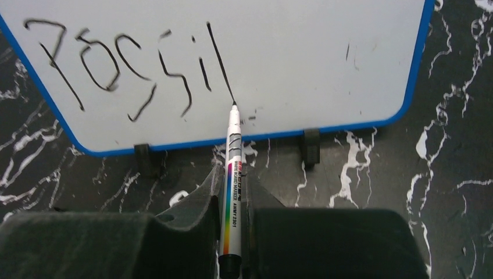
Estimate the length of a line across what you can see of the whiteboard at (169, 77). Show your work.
Physical span: about 30.0 cm
Endpoints: (32, 77), (415, 77)
Apparent span = 415 - 32 = 383 px
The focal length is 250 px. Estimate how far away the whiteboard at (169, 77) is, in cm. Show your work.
Distance = focal length * physical span / apparent span = 250 * 30.0 / 383 = 19.6 cm
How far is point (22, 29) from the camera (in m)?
0.180
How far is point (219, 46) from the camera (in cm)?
18.3
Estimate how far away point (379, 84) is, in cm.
19.4
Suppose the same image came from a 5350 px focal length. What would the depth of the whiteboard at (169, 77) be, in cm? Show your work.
Distance = focal length * physical span / apparent span = 5350 * 30.0 / 383 = 419.1 cm
